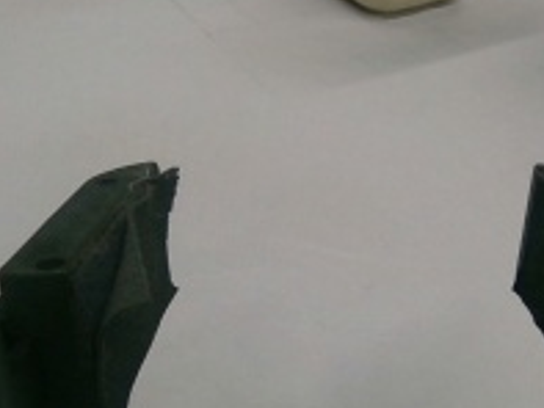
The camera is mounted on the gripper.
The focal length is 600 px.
Of point <258, 379> and point <294, 230>, which one is farther from the camera?
=> Point <294, 230>.
Judging from the image, how far is point <258, 379> from point <390, 230>?
=> 0.081 m.
How far away from the viewer does point <28, 183> sit?
=> 0.234 m.
how far away is point <296, 202> from the camera in this shot
=> 0.233 m.
Calculate the distance from point <296, 202> to point <194, 122>.
=> 0.065 m.
